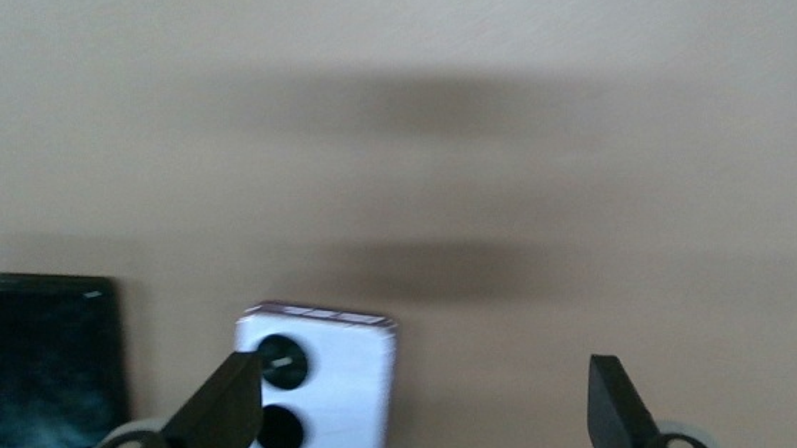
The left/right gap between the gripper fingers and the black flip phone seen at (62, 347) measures 19.3 centimetres left.
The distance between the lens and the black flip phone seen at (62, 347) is 28.0 centimetres.
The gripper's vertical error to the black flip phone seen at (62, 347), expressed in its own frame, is 4.5 centimetres down.
